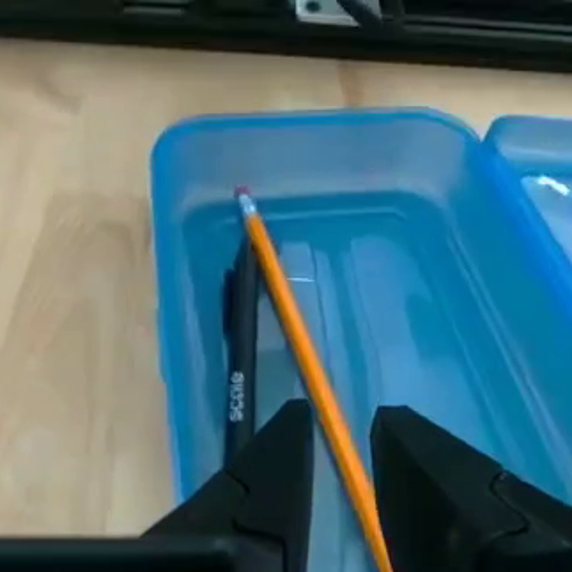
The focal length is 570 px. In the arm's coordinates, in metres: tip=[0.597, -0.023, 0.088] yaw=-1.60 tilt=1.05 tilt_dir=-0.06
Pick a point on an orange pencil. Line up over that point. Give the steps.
Orange pencil: at (356, 484)
Where the gripper would land: (304, 553)
Offset right in the image ≈ 0.016 m
Offset up in the image ≈ 0.019 m
Image right, in the arm's axes = (cos(yaw), sin(yaw)) = (cos(-1.60), sin(-1.60)) = (-0.029, -1.000)
Image up, in the arm's axes = (-sin(yaw), cos(yaw)) = (1.000, -0.029)
Move = offset right × image right + offset up × image up = 0.016 × (-0.029, -1.000) + 0.019 × (1.000, -0.029) = (0.019, -0.017) m
Goal = tip + move = (0.597, -0.023) + (0.019, -0.017) = (0.616, -0.040) m
Distance to move = √(0.019² + (-0.017)²) = 0.025 m
Lined up to begin with (within 0.02 m)? 0.025 ≥ 0.02, so no
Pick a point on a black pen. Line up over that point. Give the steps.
Black pen: at (241, 280)
Where the gripper would land: (304, 553)
Offset right in the image ≈ -0.024 m
Offset up in the image ≈ 0.098 m
Image right, in the arm's axes = (cos(yaw), sin(yaw)) = (cos(-1.60), sin(-1.60)) = (-0.029, -1.000)
Image up, in the arm's axes = (-sin(yaw), cos(yaw)) = (1.000, -0.029)
Move = offset right × image right + offset up × image up = -0.024 × (-0.029, -1.000) + 0.098 × (1.000, -0.029) = (0.099, 0.021) m
Goal = tip + move = (0.597, -0.023) + (0.099, 0.021) = (0.696, -0.002) m
Distance to move = √(0.099² + 0.021²) = 0.101 m
Lined up to begin with (within 0.02 m)? 0.101 ≥ 0.02, so no
